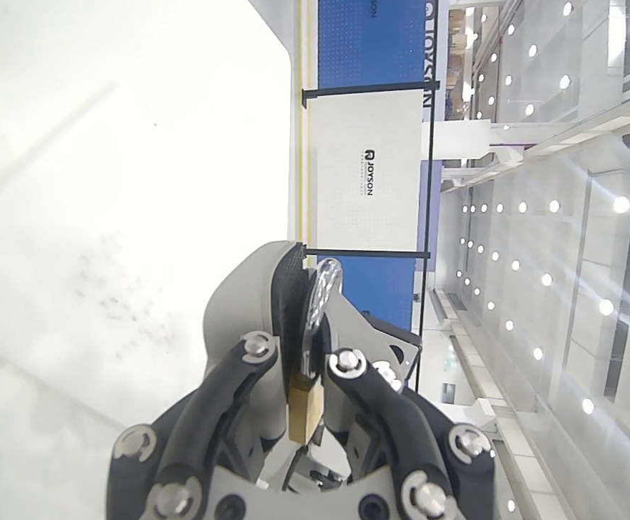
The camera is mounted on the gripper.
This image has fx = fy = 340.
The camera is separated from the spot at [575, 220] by 5.75 metres.
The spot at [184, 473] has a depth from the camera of 0.06 metres.
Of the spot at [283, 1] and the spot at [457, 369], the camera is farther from the spot at [457, 369].
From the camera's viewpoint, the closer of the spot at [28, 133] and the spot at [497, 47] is the spot at [28, 133].
